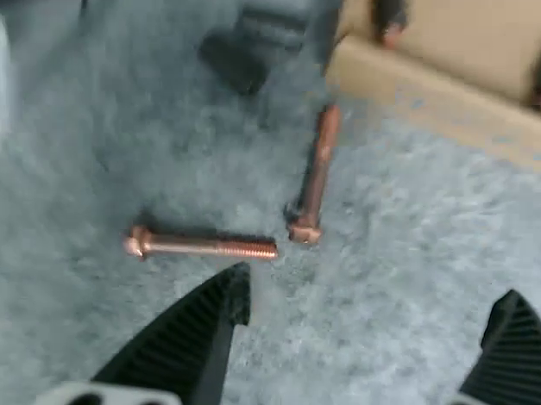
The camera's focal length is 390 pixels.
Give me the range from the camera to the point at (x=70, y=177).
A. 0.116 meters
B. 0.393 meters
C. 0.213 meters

C

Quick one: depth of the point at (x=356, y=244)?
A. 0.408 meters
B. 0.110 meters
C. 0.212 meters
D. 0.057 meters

C

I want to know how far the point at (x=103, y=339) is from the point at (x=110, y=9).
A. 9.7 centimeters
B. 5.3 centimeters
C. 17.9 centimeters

C

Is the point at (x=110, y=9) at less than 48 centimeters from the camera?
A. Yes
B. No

A

